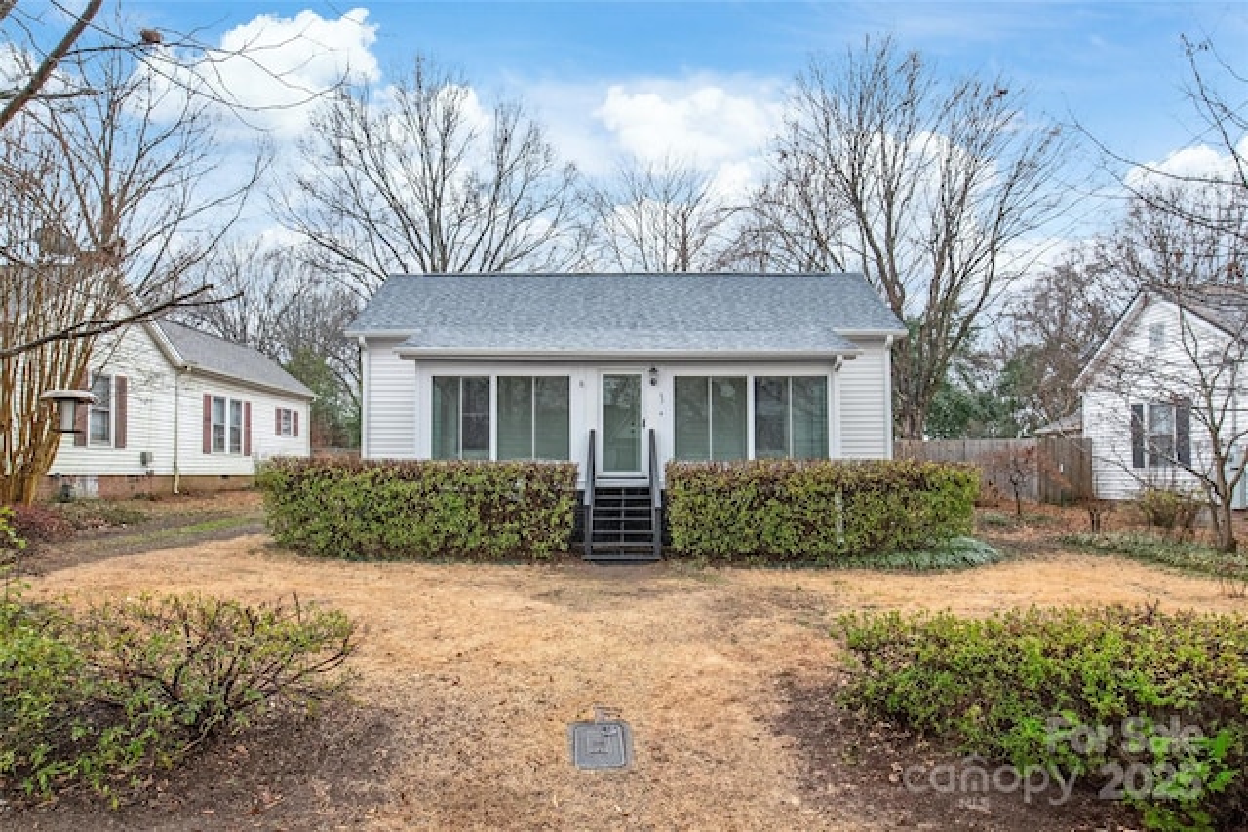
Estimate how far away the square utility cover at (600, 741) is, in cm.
358.0
